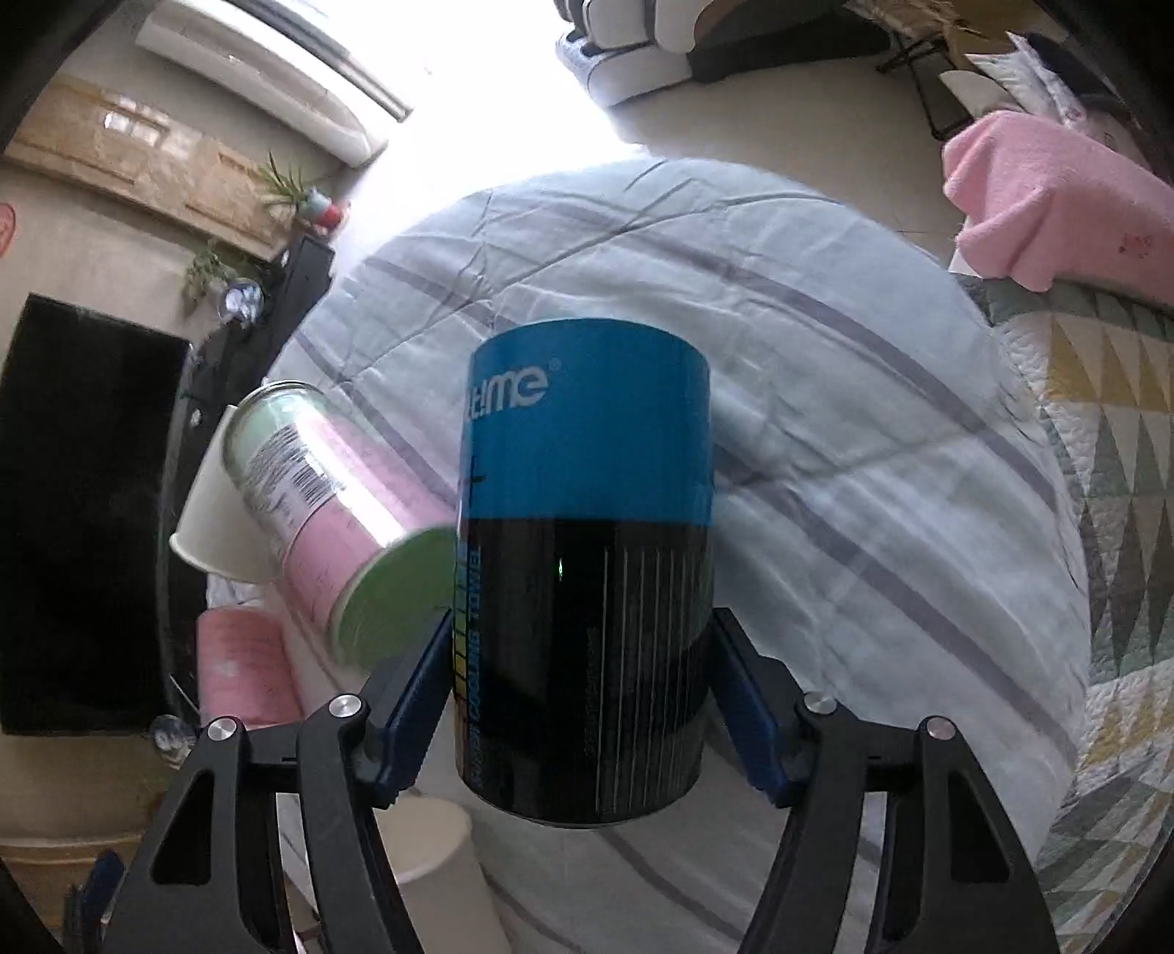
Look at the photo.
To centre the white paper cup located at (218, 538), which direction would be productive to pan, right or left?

left

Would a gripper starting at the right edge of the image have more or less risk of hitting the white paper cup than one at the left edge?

less

